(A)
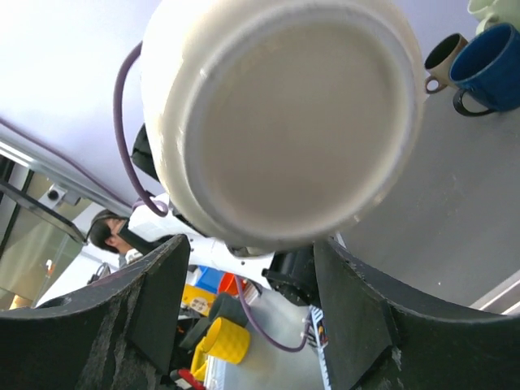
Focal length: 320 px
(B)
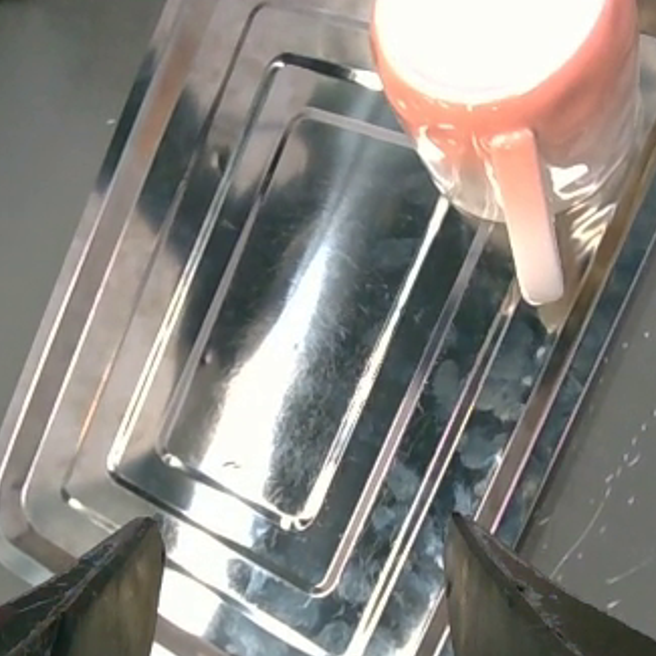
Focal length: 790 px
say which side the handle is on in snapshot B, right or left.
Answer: Right.
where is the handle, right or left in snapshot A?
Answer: Right.
